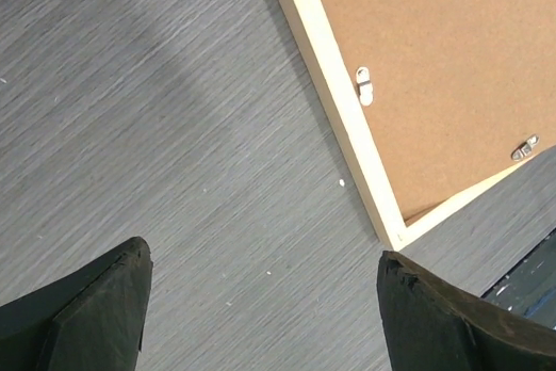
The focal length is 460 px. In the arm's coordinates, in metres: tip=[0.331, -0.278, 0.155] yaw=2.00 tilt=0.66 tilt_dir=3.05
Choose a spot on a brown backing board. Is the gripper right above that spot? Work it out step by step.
Brown backing board: at (516, 38)
Where the gripper would land: (182, 162)
Offset right in the picture ≈ 0.236 m
Offset up in the picture ≈ 0.073 m
Picture right, in the arm's axes = (cos(yaw), sin(yaw)) = (cos(2.00), sin(2.00)) = (-0.416, 0.909)
Picture up, in the arm's axes = (-sin(yaw), cos(yaw)) = (-0.909, -0.416)
Move = offset right × picture right + offset up × picture up = 0.236 × (-0.416, 0.909) + 0.073 × (-0.909, -0.416) = (-0.165, 0.184) m
New position = tip + move = (0.331, -0.278) + (-0.165, 0.184) = (0.166, -0.094) m
Distance to move = √((-0.165)² + 0.184²) = 0.247 m
Lined up (within 0.02 m)? 0.247 ≥ 0.02, so no
